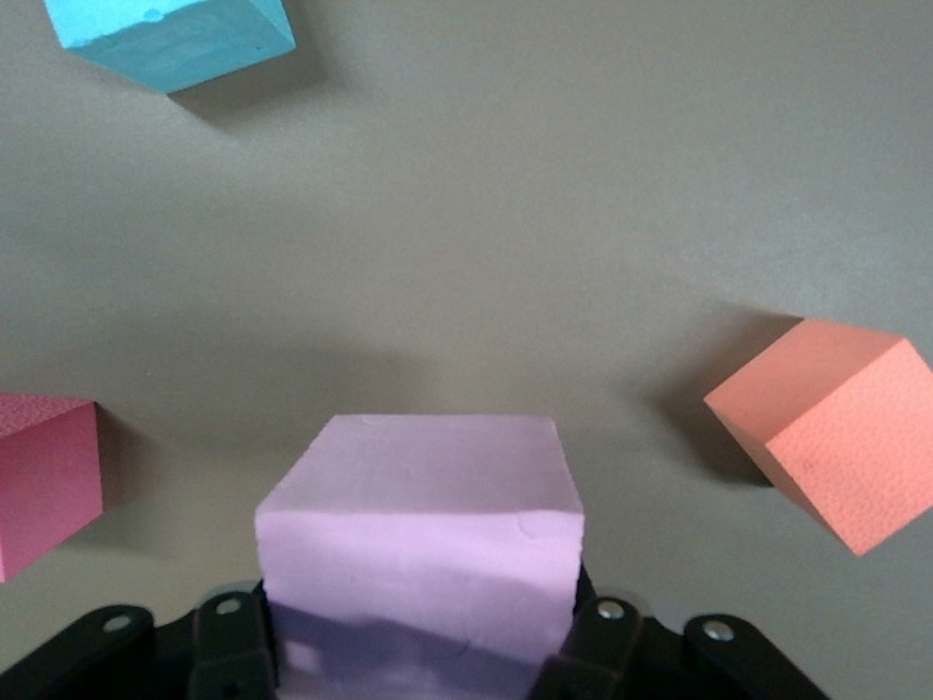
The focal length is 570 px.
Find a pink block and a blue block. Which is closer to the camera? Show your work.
Pink block: pixel (419, 535), depth ~ 10.4 cm
Blue block: pixel (169, 44), depth ~ 20.1 cm
Compare the depths: 10.4 < 20.1
Closer: pink block
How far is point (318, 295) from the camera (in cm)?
25.4
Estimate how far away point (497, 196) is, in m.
0.244
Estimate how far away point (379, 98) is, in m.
0.237
